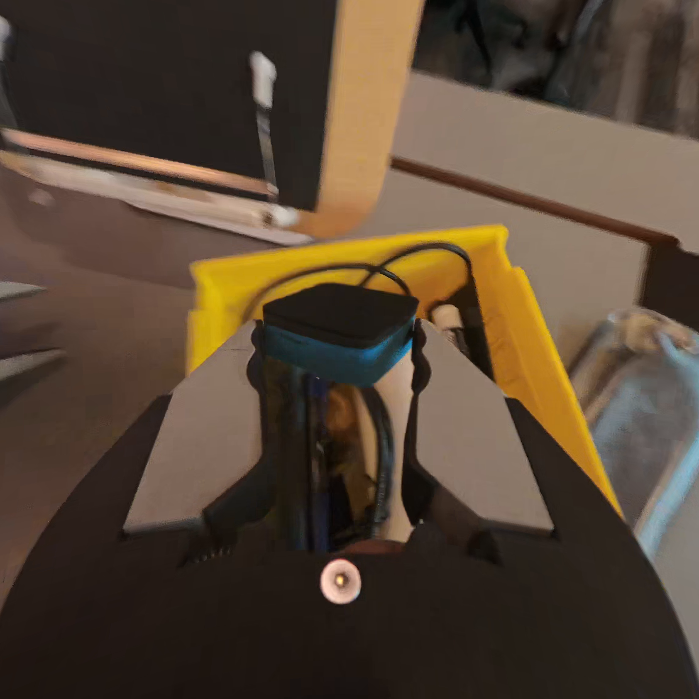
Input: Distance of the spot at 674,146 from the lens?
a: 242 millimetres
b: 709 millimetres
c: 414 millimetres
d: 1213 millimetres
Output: c: 414 millimetres
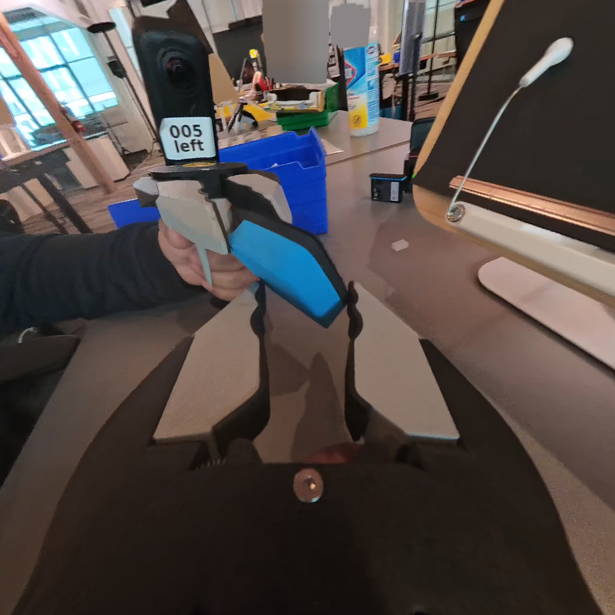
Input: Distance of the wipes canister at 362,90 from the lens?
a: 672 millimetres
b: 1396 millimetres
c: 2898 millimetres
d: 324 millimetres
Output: a: 672 millimetres
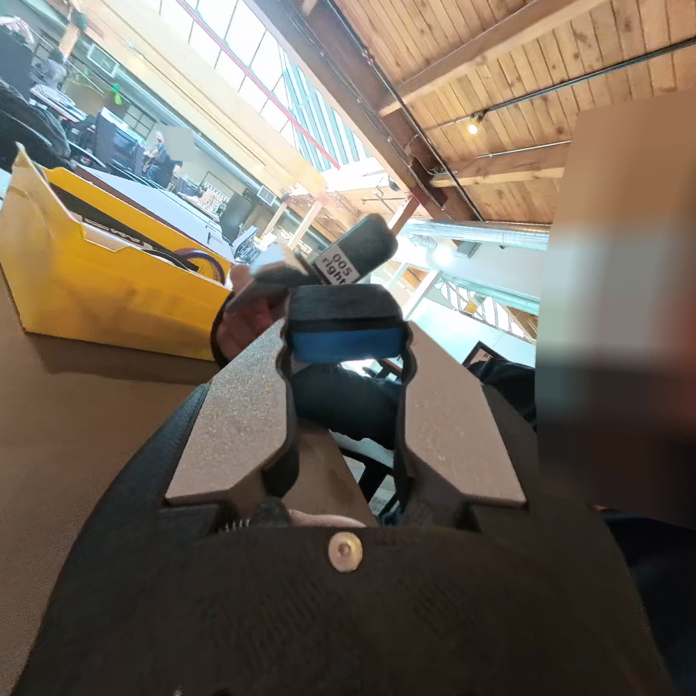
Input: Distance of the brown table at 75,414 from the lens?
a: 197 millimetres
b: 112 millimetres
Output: a: 197 millimetres
